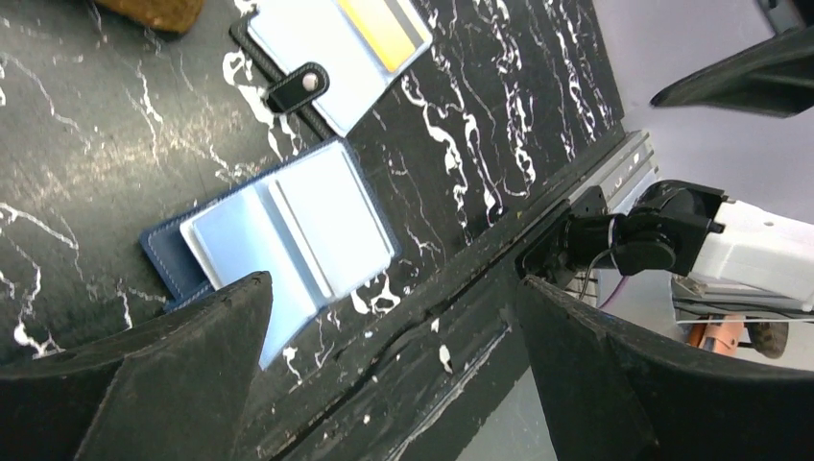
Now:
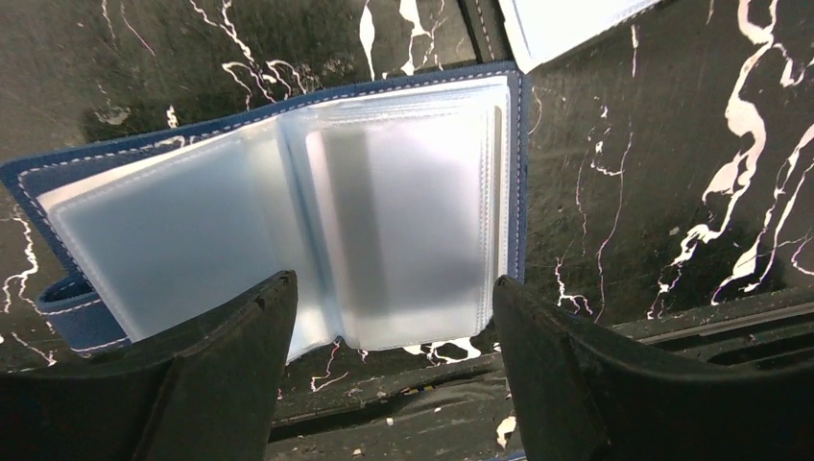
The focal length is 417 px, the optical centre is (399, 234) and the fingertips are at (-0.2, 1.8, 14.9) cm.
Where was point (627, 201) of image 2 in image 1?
[417, 184]
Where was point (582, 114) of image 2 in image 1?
[375, 151]
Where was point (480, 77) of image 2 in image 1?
[327, 145]
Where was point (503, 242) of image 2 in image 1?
[379, 221]
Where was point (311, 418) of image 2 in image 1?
[325, 413]
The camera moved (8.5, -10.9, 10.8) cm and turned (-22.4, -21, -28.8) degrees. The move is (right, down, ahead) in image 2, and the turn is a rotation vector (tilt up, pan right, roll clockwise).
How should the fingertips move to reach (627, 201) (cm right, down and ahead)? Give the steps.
In image 1: (417, 184)
Lens distortion: small
Without the rotation = (417, 184) rotated by (22.4, 21, 28.8) degrees = (665, 55)
Parallax in y = 55 - 201 = -146 px
Pixels from centre = 55 - 234 = -179 px
Depth = (focal length * move down - pixels from centre * move ahead) / parallax = (417 * (-10.9) - (-179) * 10.8) / (-146) = (-4545.3 - (-1933.2)) / (-146) = -2612.1 / (-146) = 17.9 cm
Right of the camera = (x - centre x) * depth / focal length = (627 - 399) * 17.9 / 417 = 9.8 cm
Down from the camera = (y - centre y) * depth / focal length = (201 - 234) * 17.9 / 417 = -1.4 cm
Offset = (right, down, depth) - fingertips = (9.8, -1.4, 17.9) - (-0.2, 1.8, 14.9) = (10.0, -3.2, 3.0) cm
Between the fingers? no
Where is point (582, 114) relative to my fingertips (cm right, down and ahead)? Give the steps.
In image 1: (375, 151)
Lens distortion: small
Without the rotation = (375, 151) rotated by (22.4, 21, 28.8) degrees = (642, -9)
Parallax in y = -9 - 114 = -123 px
Pixels from centre = -9 - 234 = -243 px
Depth = (focal length * move down - pixels from centre * move ahead) / parallax = (417 * (-10.9) - (-243) * 10.8) / (-123) = (-4545.3 - (-2624.4)) / (-123) = -1920.9 / (-123) = 15.6 cm
Right of the camera = (x - centre x) * depth / focal length = (582 - 399) * 15.6 / 417 = 6.8 cm
Down from the camera = (y - centre y) * depth / focal length = (114 - 234) * 15.6 / 417 = -4.5 cm
Offset = (right, down, depth) - fingertips = (6.8, -4.5, 15.6) - (-0.2, 1.8, 14.9) = (7.0, -6.3, 0.7) cm
Between the fingers? no
